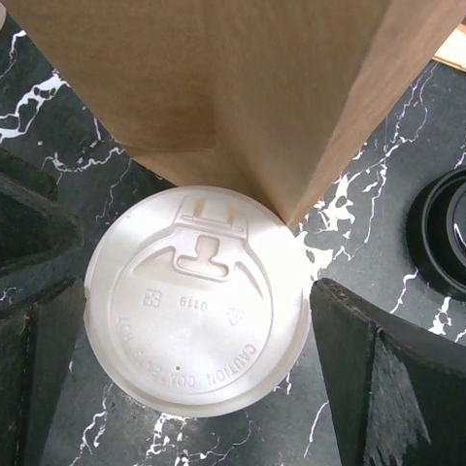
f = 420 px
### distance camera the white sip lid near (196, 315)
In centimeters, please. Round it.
About 14 centimeters from the camera.

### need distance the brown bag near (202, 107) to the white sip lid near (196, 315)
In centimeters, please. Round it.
It comes to 9 centimeters.

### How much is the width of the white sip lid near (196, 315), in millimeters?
I'd put it at 78 millimeters.

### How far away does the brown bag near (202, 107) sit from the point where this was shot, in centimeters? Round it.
Depth: 18 centimeters.

